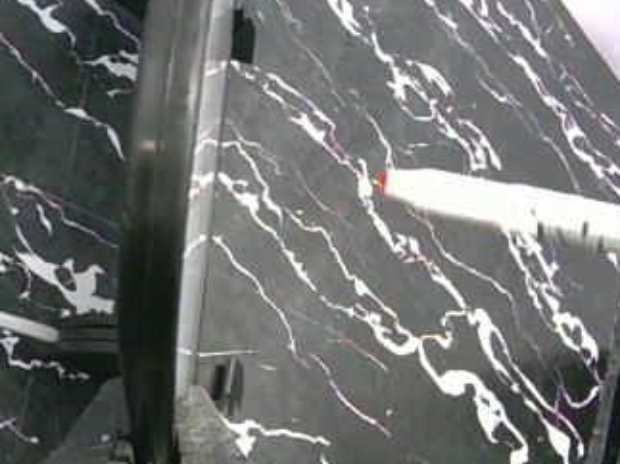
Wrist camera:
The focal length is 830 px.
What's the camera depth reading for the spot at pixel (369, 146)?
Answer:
433 millimetres
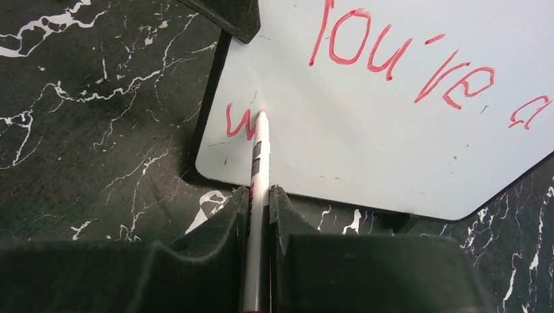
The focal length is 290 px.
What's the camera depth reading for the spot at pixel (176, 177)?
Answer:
241 millimetres
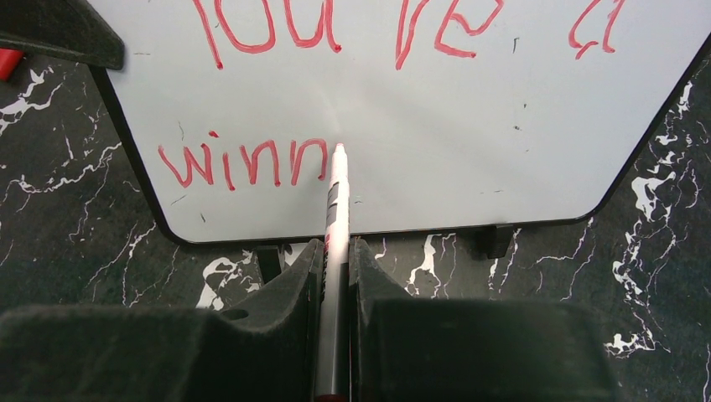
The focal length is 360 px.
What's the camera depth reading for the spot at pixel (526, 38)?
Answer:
167 millimetres
